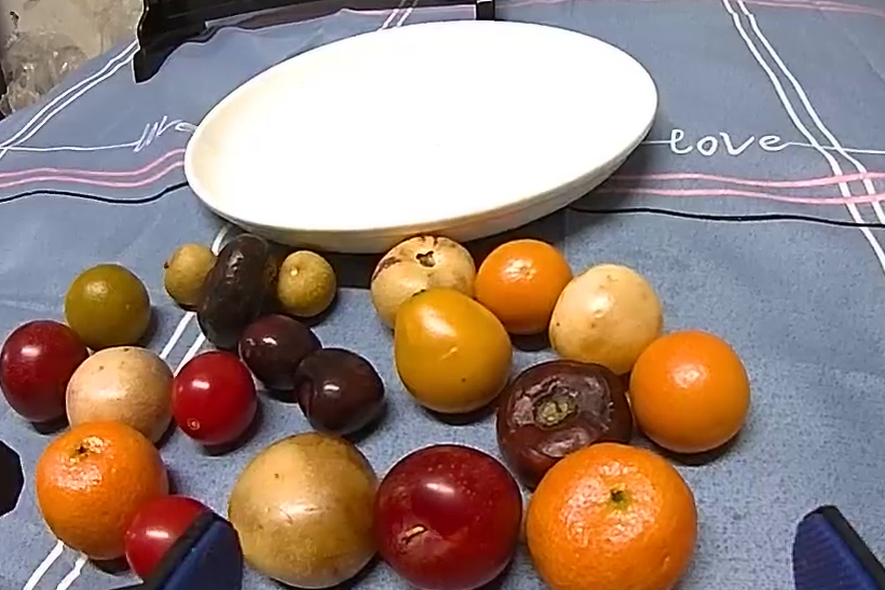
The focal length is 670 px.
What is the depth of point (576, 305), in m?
0.215
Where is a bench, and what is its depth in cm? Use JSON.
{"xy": [853, 378], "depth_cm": 22.1}
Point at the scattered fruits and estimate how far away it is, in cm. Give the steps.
Location: (367, 399)
Edges: (318, 349), (360, 430)
Size in pixels = √((360 − 318)² + (430 − 349)²) = 91 px
True size ≈ 3.1 cm
Distance from the camera = focal length × true size / size in pixels = 670 × 3.1 / 91 = 22.8 cm
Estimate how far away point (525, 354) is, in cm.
24.1
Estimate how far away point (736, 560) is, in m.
0.174
